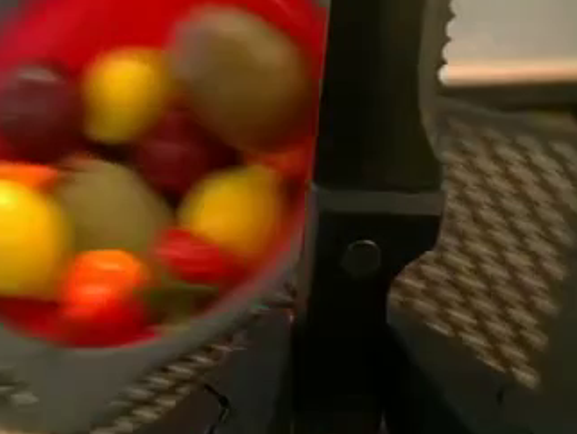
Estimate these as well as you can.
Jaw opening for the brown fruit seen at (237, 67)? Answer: approx. 48 millimetres
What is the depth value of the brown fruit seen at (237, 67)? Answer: approx. 229 millimetres
